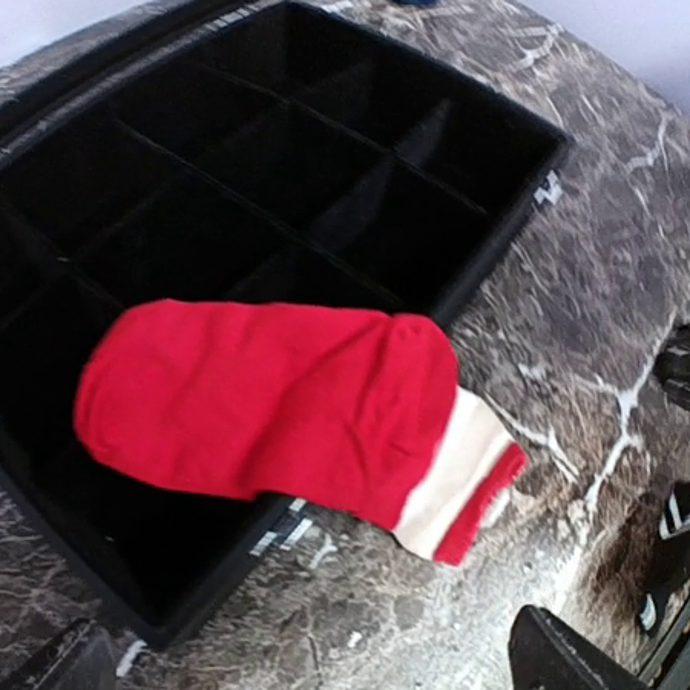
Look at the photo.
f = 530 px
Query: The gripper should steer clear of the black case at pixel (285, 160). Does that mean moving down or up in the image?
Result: down
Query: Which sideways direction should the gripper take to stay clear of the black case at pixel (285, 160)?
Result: right
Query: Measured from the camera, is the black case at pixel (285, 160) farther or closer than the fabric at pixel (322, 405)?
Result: farther
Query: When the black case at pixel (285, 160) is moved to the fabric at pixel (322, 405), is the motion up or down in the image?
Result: down
